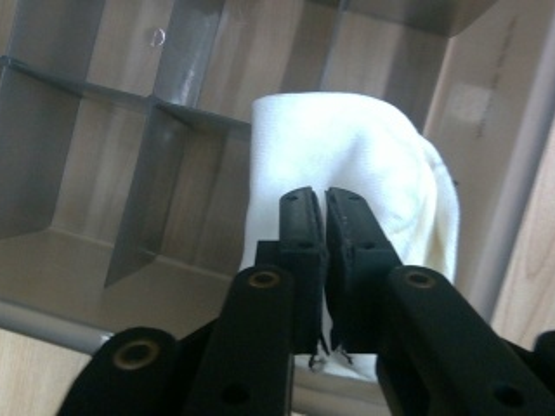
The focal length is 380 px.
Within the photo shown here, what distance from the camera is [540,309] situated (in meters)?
0.185

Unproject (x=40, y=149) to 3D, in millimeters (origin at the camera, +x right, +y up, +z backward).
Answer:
(-111, 27, -178)

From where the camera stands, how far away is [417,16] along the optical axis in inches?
6.88

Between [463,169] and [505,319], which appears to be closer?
[463,169]

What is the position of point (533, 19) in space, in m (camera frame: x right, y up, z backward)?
(0.080, 0.059, -0.116)

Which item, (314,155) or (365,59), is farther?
(365,59)

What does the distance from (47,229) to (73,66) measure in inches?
3.29

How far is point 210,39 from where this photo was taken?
188 mm

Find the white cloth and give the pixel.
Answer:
(351, 165)

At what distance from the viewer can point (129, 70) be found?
19.3 centimetres

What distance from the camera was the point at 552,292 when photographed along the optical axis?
7.26 inches

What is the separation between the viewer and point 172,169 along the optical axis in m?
0.184

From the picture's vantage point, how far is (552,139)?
0.594ft

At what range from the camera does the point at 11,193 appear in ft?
0.553

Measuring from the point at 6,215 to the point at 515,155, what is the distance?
0.200m

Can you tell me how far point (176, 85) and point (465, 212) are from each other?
0.438 feet

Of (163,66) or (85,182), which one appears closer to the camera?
(163,66)

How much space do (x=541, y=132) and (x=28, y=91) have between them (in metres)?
0.193
